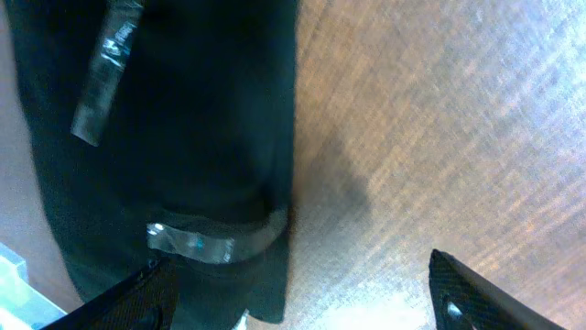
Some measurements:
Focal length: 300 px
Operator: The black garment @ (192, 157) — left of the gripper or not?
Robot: Yes
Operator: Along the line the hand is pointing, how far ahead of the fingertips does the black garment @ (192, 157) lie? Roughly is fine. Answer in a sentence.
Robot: The forward distance from the fingertips along the approach axis to the black garment @ (192, 157) is 2 in.
